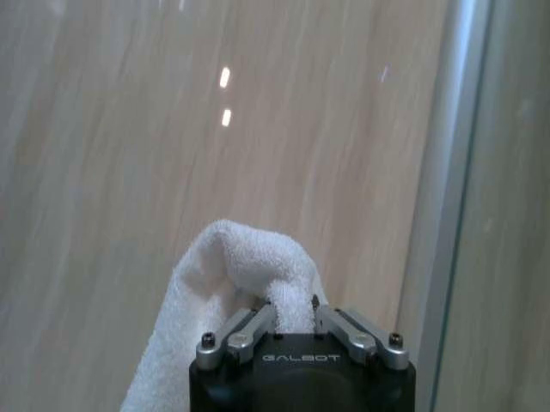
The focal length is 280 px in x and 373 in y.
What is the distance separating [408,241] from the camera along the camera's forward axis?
270mm

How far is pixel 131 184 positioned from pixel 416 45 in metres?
0.297

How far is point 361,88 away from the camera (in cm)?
27.6

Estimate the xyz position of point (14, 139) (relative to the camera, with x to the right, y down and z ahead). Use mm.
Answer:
(-218, -44, 228)

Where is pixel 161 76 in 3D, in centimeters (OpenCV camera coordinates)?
(-10.4, -9.0, 24.7)

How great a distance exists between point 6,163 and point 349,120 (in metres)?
0.299

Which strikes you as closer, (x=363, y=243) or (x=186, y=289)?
(x=186, y=289)

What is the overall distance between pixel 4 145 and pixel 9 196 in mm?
32

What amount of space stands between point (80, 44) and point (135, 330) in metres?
0.192

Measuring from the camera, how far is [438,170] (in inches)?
10.59

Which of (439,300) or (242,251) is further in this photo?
(439,300)

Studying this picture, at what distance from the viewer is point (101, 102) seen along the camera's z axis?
0.239m

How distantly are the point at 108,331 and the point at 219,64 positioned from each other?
199mm

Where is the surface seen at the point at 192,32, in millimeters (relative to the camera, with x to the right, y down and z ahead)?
(-78, -123, 254)

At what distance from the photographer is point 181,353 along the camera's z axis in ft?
0.601

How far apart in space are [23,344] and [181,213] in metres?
0.145

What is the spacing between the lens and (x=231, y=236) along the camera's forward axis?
0.634 ft

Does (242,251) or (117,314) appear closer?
(242,251)

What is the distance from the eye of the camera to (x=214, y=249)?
0.644 ft

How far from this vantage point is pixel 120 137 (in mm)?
239

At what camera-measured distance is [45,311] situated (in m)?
0.224
